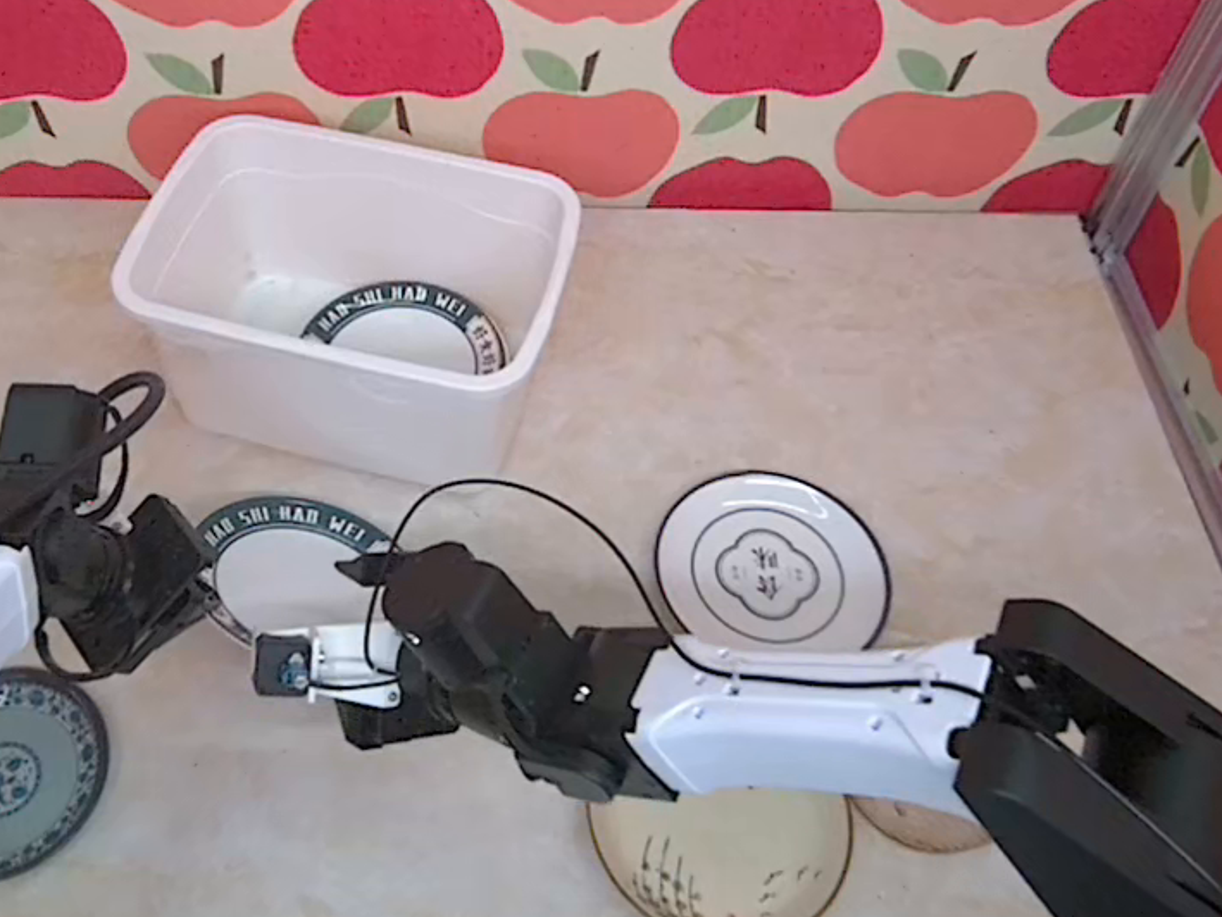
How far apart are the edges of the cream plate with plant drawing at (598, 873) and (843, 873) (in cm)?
16.2
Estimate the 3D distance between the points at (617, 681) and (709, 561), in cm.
36.8
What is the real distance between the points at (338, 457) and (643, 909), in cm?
41.8
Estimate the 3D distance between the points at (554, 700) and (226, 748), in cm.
32.6
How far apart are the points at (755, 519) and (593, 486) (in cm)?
13.2
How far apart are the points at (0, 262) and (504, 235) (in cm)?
49.6
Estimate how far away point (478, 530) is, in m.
1.017
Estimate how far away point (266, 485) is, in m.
1.057
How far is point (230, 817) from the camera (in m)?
0.876
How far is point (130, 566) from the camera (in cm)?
75.5
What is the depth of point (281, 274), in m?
1.172
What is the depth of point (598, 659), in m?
0.668
